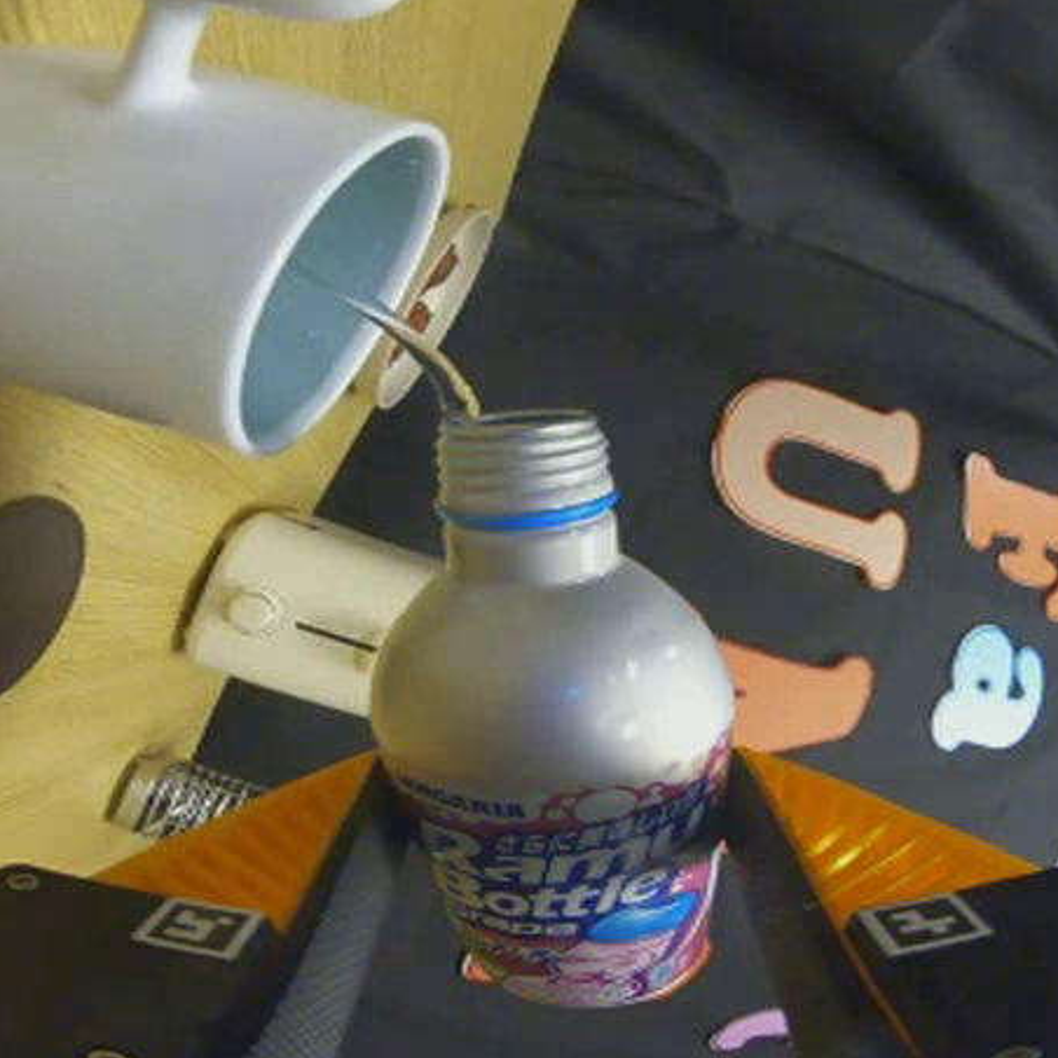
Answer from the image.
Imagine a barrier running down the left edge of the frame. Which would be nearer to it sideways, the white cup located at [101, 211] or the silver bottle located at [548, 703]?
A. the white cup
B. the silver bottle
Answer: A
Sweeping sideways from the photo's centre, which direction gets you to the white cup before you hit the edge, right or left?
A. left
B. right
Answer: A
